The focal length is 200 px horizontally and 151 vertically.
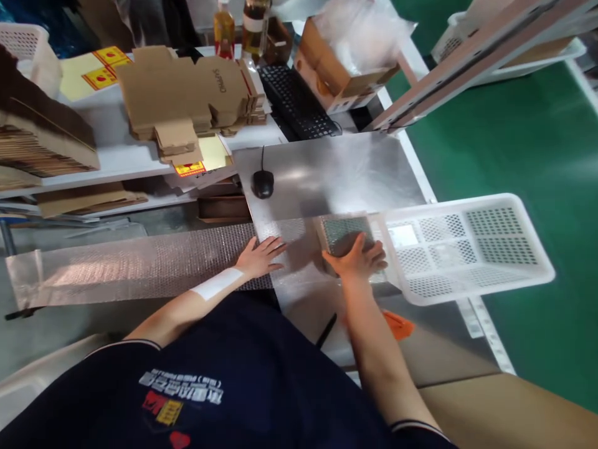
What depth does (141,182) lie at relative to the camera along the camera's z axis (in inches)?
38.10

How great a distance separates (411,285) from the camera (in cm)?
64.6

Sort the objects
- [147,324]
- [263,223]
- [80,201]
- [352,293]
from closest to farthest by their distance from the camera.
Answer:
[147,324] < [352,293] < [263,223] < [80,201]

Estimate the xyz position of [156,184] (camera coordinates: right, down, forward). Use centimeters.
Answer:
(-82.9, -31.6, 98.2)

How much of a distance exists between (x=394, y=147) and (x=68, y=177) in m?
1.08

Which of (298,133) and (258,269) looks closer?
(258,269)

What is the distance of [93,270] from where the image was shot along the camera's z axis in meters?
0.52

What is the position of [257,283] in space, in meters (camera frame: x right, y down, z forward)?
(-0.120, 0.224, 0.558)

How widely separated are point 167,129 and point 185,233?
0.40 metres

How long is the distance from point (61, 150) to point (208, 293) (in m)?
0.59

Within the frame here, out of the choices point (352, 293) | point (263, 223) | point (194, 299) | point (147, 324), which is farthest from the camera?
point (263, 223)

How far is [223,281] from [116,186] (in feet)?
2.60

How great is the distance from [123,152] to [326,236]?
2.429ft

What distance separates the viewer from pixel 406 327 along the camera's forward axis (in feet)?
1.98

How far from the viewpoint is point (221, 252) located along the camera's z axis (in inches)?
21.94

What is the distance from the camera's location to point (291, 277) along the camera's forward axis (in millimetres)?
597

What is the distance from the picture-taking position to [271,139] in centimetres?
68.3

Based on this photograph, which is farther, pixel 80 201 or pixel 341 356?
pixel 80 201

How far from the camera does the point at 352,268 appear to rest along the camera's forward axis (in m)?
0.53

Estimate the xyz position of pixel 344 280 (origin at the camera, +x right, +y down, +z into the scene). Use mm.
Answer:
(101, 176, 517)

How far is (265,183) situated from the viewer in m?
0.58

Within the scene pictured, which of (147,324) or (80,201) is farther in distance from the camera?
(80,201)

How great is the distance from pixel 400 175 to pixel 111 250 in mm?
1030
